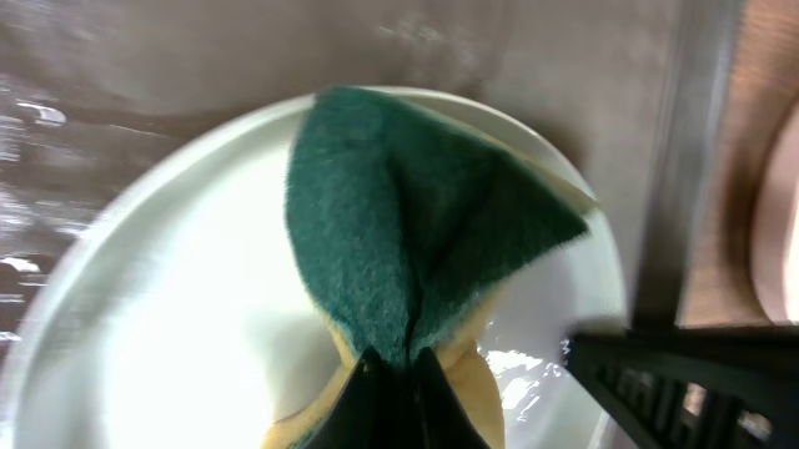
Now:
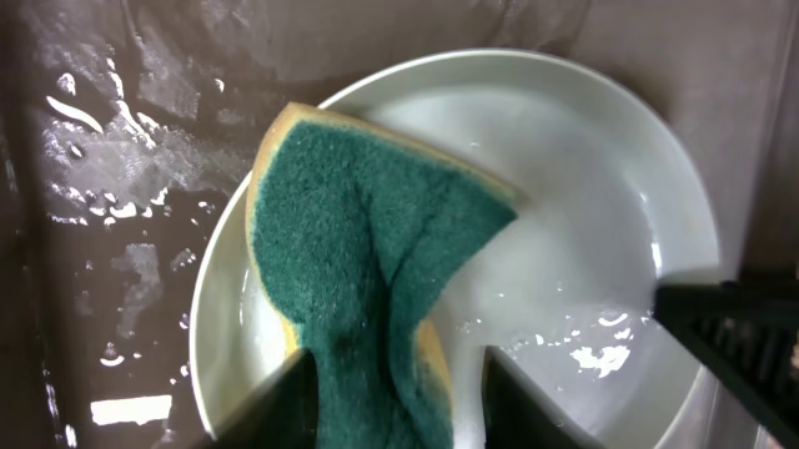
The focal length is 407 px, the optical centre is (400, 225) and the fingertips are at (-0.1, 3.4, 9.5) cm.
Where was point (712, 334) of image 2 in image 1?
[615, 384]
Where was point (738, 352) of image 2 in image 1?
[639, 402]
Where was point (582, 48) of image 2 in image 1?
[496, 91]
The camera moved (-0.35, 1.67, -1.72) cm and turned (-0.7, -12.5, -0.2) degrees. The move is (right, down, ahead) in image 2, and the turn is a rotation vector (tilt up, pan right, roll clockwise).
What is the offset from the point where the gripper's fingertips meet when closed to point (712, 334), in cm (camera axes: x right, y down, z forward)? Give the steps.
Match in image 1: (615, 384)
Lens distortion: small
With the camera's turn undone = (615, 384) rotated by (0.7, 12.5, 0.2) degrees = (743, 404)
Parallax in y = 404 - 334 = 70 px
Pixels from centre = 404 - 225 = 179 px
Depth = (focal length * move down - pixels from centre * move ahead) / parallax = (407 * 1.67 - 179 * (-1.72)) / 70 = (679.69 - (-307.88)) / 70 = 987.57 / 70 = 14.1 cm
Right of the camera: about 11.0 cm
Down from the camera: about 3.8 cm
From the fingertips = (right, down, depth) - fingertips = (11.0, 3.8, 14.1) - (-0.1, 3.4, 9.5) = (11.1, 0.4, 4.6) cm
Between the fingers? no
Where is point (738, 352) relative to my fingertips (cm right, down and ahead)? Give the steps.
Match in image 1: (639, 402)
Lens distortion: small
With the camera's turn undone = (639, 402) rotated by (0.7, 12.5, 0.2) degrees = (776, 428)
Parallax in y = 428 - 352 = 76 px
Pixels from centre = 428 - 225 = 203 px
Depth = (focal length * move down - pixels from centre * move ahead) / parallax = (407 * 1.67 - 203 * (-1.72)) / 76 = (679.69 - (-349.16)) / 76 = 1028.85 / 76 = 13.5 cm
Right of the camera: about 11.4 cm
Down from the camera: about 4.3 cm
From the fingertips = (right, down, depth) - fingertips = (11.4, 4.3, 13.5) - (-0.1, 3.4, 9.5) = (11.5, 0.9, 4.0) cm
Between the fingers? no
